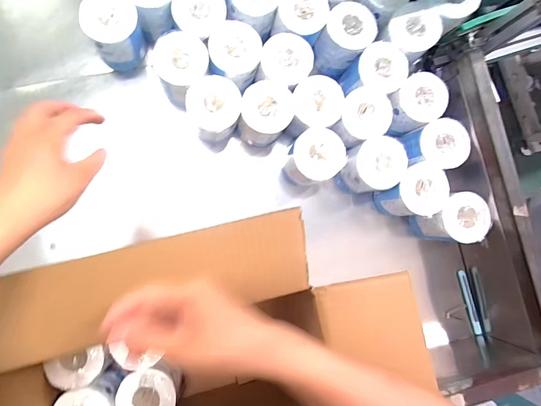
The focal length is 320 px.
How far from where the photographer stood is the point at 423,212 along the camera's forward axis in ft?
2.131

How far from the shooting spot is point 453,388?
59.5 cm

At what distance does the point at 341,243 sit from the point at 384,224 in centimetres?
11.3

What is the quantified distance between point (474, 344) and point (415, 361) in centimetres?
53.7

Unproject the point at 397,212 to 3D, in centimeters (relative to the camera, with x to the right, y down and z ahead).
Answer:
(25.1, 1.9, 68.3)

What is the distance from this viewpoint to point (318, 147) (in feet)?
2.030

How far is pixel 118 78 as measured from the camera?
65.3 cm

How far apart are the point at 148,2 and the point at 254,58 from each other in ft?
0.719

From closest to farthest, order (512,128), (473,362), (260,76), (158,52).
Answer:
1. (158,52)
2. (260,76)
3. (473,362)
4. (512,128)

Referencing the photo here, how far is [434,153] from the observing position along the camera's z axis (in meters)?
0.665

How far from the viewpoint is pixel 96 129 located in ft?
2.156

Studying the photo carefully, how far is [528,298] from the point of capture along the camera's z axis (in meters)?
0.649

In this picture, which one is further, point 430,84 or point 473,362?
point 473,362

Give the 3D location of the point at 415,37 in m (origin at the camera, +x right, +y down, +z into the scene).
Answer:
(0.277, -0.321, 0.661)

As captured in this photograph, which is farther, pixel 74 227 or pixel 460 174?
pixel 460 174

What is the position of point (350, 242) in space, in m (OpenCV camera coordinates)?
(0.184, 0.093, 0.792)

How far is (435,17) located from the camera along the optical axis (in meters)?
0.657

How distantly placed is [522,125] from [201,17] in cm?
183.1

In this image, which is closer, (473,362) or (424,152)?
(424,152)

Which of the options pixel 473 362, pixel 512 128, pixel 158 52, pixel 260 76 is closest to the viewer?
pixel 158 52

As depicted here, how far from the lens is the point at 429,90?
66.6cm

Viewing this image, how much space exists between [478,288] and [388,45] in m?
0.564

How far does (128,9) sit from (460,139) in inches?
26.41
